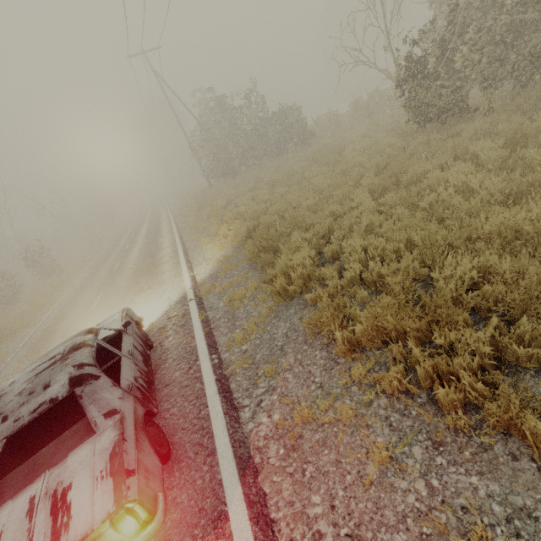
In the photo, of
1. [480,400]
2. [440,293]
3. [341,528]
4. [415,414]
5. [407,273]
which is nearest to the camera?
[341,528]

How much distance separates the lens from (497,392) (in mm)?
2090

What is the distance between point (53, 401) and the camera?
2.71 metres

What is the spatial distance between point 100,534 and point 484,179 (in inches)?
281

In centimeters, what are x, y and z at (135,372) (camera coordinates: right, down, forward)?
(-183, 138, 367)

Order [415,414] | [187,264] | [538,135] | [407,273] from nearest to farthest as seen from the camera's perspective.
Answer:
[415,414], [407,273], [538,135], [187,264]

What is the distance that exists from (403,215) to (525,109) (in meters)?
4.91

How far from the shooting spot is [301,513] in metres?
2.36

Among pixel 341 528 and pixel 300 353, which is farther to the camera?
pixel 300 353

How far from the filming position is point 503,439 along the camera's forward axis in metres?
2.19

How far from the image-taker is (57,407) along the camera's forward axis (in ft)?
11.5

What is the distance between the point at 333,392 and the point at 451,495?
1263mm

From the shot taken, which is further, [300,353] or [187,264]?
[187,264]

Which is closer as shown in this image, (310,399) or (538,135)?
(310,399)

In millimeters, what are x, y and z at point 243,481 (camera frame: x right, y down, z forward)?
(-265, 2102, 2695)

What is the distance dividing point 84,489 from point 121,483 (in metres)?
0.35

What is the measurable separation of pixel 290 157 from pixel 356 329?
1816 centimetres

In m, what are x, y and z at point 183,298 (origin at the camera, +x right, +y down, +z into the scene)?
(-2.31, 0.75, 7.13)

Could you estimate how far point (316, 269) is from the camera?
541 centimetres

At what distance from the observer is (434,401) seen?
263 centimetres

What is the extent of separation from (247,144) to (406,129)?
43.0ft

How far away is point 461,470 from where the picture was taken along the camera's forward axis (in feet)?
7.04

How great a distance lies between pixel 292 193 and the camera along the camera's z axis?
1042cm
